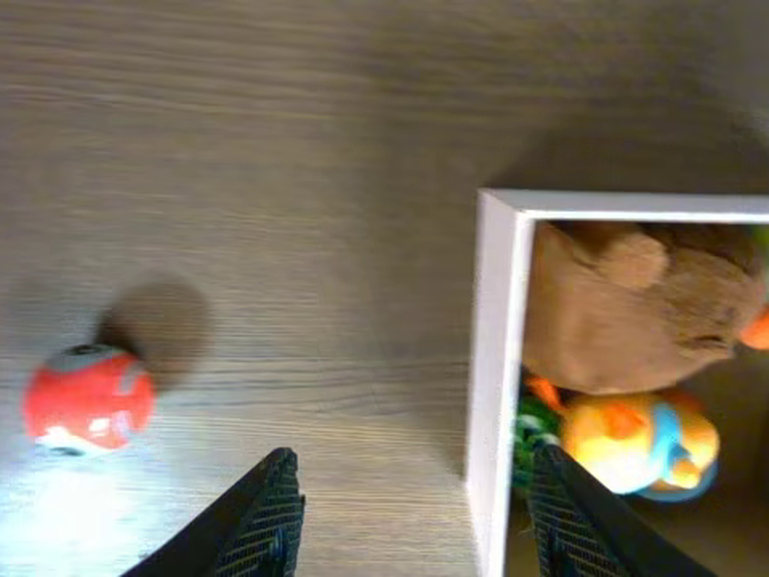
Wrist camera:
Operator: Pushing the brown plush toy leftward: does that bring it nearer the image centre?
Robot: Yes.
Operator: If someone accidentally deleted half the image and the brown plush toy vanished, which half went, left or right?
Robot: Right.
